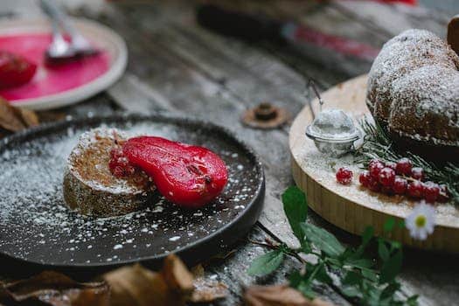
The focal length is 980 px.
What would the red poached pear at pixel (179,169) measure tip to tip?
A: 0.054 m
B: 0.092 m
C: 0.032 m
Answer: B
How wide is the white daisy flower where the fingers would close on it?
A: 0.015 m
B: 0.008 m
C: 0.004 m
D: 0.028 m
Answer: D
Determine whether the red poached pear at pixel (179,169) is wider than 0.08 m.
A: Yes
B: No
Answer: B
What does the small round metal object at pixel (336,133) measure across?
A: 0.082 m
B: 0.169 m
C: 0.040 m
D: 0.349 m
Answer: C
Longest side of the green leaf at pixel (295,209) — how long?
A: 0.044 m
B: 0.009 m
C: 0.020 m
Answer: A
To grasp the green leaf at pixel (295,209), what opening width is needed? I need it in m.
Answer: 0.018 m
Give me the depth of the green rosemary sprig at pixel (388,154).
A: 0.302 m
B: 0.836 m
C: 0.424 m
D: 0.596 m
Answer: B
